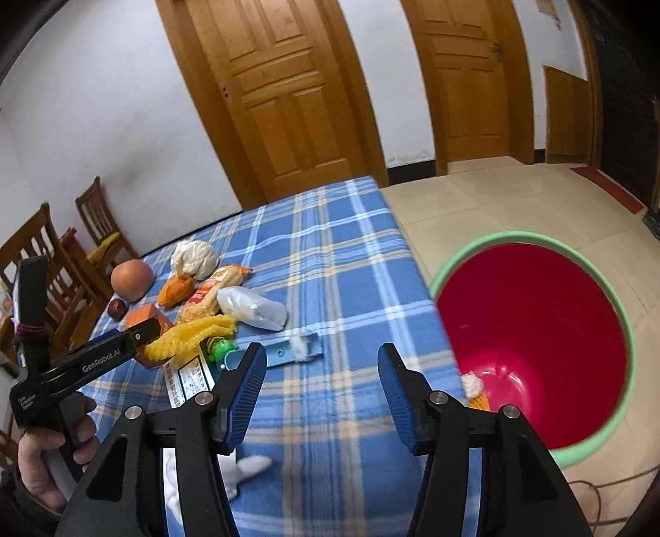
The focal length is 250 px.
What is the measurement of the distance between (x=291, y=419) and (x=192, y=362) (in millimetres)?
98

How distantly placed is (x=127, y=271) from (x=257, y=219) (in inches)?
9.07

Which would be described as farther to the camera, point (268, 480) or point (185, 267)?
point (185, 267)

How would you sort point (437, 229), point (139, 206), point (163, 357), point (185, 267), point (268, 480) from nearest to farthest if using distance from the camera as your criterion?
point (268, 480) → point (163, 357) → point (185, 267) → point (437, 229) → point (139, 206)

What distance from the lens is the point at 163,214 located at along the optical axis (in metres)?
1.540

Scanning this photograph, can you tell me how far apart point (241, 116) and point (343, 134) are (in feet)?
2.291

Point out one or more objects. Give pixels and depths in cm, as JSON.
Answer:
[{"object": "red bin", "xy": [532, 331], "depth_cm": 27.5}]

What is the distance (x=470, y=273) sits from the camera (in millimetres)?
248

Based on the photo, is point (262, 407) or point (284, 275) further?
point (284, 275)

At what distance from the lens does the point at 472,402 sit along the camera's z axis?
311mm

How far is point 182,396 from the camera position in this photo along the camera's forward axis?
0.545ft

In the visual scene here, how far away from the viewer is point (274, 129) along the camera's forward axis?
1.456 m

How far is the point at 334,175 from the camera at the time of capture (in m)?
1.704

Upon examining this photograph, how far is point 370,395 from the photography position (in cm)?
15.4

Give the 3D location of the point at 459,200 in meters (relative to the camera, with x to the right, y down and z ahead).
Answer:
(0.766, -0.467, 1.254)

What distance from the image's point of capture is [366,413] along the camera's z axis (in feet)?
0.476

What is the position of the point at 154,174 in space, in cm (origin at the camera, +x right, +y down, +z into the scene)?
(-114.9, -73.2, 132.4)

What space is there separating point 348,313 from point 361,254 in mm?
73
